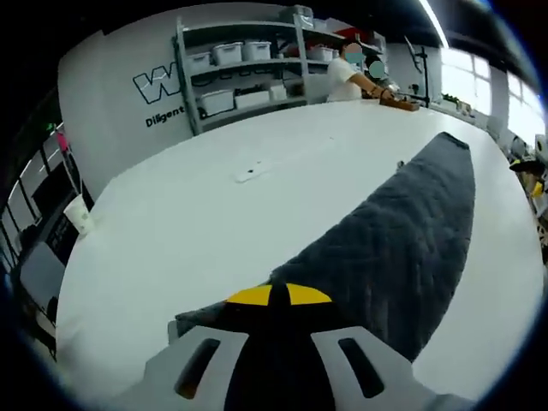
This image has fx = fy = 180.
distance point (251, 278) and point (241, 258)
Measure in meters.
Approx. 0.027 meters
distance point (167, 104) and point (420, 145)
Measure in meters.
Approx. 2.503 meters
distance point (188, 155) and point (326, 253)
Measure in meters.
Approx. 0.522 meters
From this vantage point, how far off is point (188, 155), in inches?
Approx. 19.8 inches
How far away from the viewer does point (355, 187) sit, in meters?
Approx. 0.238 meters
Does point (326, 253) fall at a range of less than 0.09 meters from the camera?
Nope
